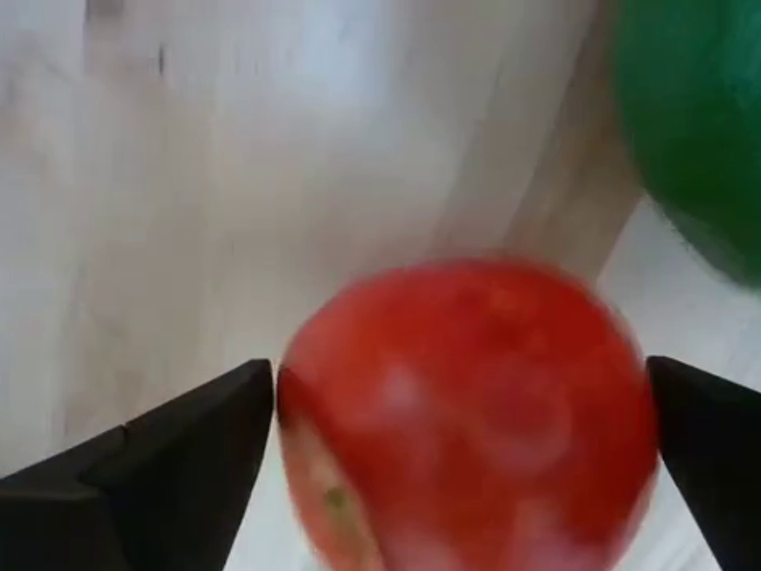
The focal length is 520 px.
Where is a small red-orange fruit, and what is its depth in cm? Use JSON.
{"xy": [468, 420], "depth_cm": 8.2}
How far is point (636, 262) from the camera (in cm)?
13.5
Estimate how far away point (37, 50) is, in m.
0.119
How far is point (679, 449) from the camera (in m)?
0.093
